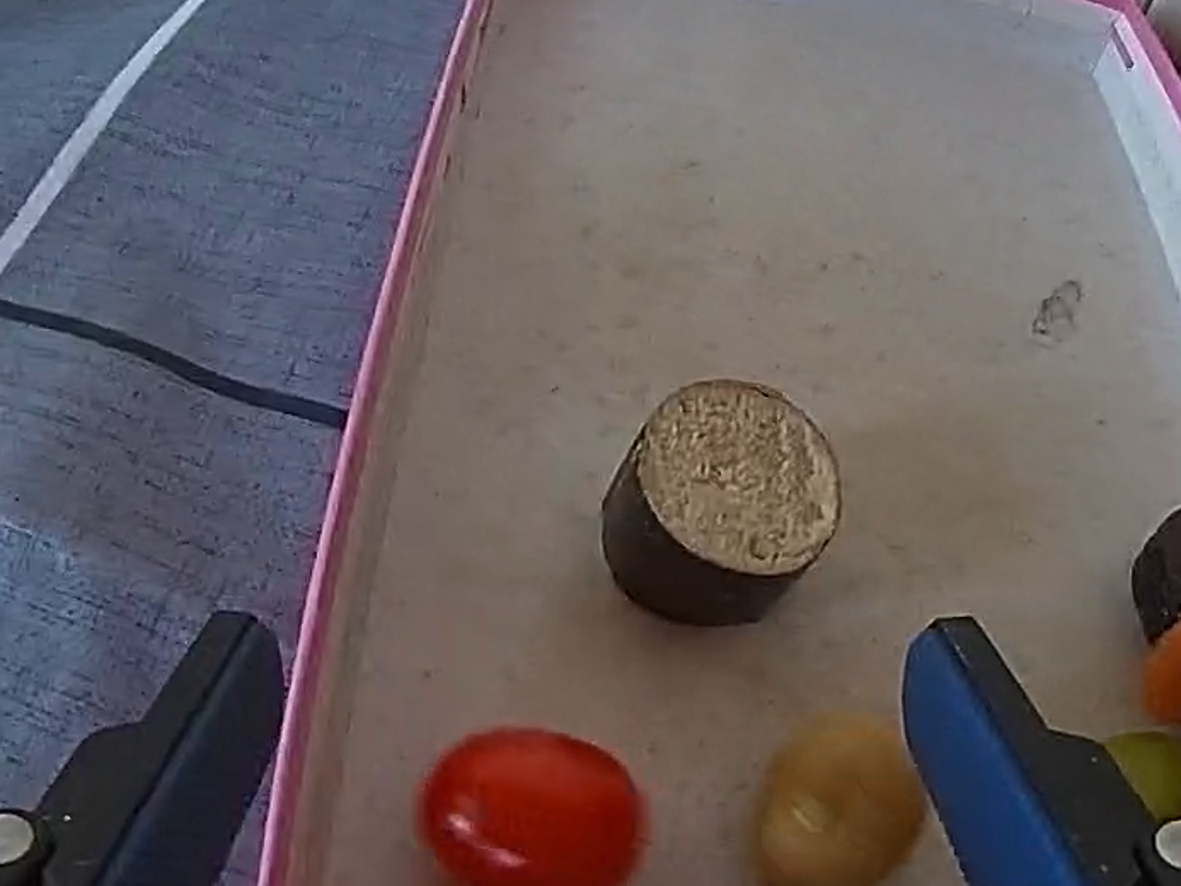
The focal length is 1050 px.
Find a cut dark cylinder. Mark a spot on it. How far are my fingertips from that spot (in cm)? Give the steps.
Where the fingertips would meet: at (590, 620), depth ~ 13.1 cm
Cut dark cylinder: at (723, 501), depth ~ 15.6 cm
Ahead = object depth - fingertip depth = 15.6 - 13.1 = 2.5 cm
Right of the fingertips ~ 2.0 cm
Down from the fingertips ~ -1.1 cm
Total distance = sqrt(ahead**2 + right**2 + down**2) = sqrt(2.5**2 + 2.0**2 + (-1.1)**2) = 3.4 cm
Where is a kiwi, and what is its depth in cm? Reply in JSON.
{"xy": [834, 808], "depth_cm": 13.3}
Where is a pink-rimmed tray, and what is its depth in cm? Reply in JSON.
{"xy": [413, 251], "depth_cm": 18.3}
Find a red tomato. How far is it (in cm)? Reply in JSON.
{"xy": [532, 816], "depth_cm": 12.8}
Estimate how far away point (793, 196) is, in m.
0.237
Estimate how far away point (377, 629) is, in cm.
16.2
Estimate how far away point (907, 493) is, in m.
0.192
